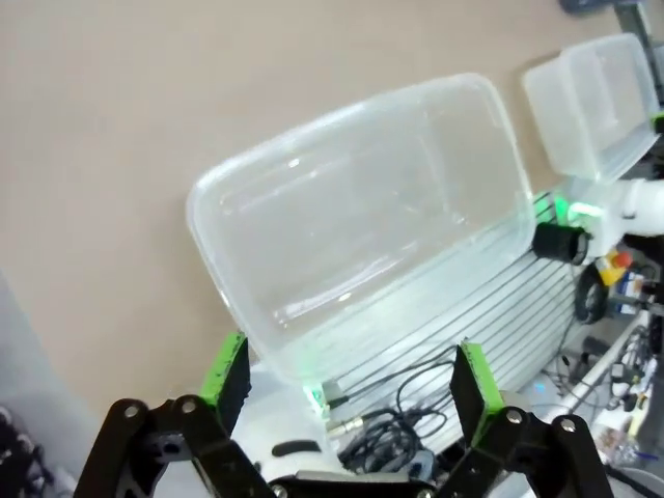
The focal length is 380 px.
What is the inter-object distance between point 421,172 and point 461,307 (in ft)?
1.087

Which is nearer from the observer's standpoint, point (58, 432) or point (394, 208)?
point (394, 208)

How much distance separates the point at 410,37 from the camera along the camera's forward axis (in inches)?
16.29

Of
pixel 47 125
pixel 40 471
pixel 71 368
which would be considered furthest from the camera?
pixel 40 471

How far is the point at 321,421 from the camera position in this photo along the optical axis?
1.615 feet

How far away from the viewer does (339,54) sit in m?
0.389

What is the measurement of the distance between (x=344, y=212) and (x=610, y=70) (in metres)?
0.689

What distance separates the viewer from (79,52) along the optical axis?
0.293m

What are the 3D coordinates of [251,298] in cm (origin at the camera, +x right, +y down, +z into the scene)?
(-8.6, 4.7, 39.6)

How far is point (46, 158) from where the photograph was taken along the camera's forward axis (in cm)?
30.1

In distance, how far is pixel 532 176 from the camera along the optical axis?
1.681 ft

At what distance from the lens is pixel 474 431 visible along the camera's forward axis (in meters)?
0.103

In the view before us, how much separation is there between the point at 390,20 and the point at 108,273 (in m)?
0.439

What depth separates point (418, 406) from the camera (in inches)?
26.36

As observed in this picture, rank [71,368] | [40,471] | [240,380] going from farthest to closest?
[40,471] → [71,368] → [240,380]

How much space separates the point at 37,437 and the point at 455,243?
1601mm

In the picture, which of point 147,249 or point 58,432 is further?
point 58,432

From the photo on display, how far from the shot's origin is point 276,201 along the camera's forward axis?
0.391 metres

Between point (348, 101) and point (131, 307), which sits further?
point (348, 101)

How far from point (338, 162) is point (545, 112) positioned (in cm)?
33.5

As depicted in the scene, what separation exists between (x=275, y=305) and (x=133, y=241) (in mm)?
168

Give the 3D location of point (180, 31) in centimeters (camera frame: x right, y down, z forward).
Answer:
(-16.1, -23.6, 32.7)

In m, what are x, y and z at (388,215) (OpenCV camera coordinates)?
(0.067, -0.046, 0.438)
